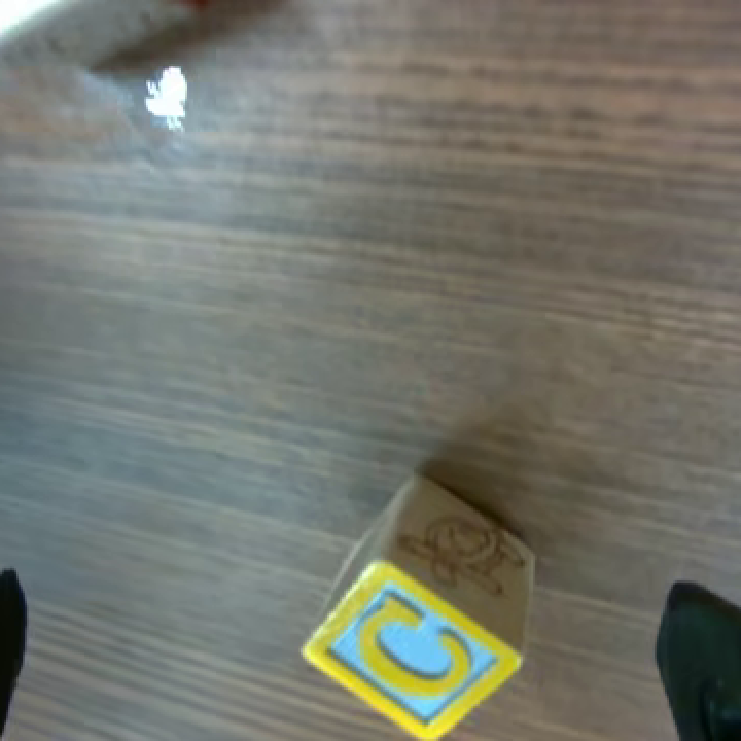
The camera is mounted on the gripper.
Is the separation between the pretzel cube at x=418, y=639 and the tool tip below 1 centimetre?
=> No.
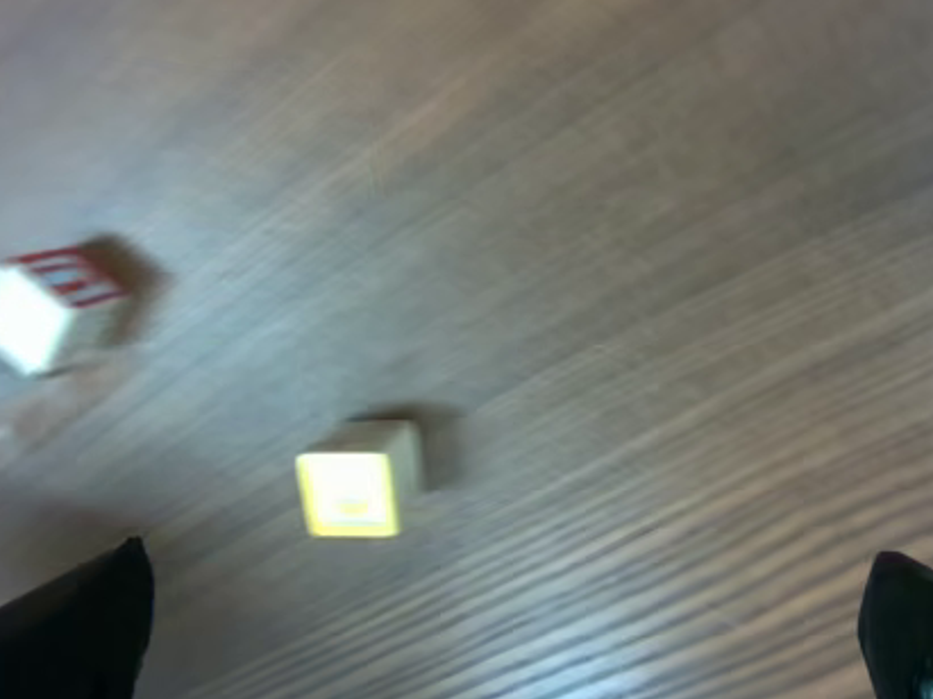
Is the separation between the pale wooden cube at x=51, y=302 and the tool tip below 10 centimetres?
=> No.
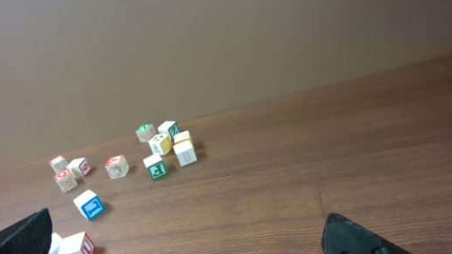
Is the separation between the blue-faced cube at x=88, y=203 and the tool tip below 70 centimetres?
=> Yes.
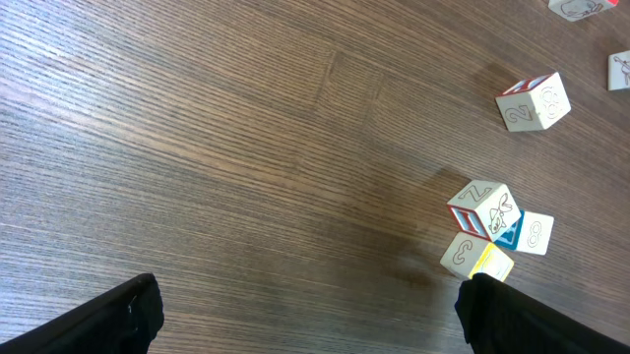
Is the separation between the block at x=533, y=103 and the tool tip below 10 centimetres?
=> No.
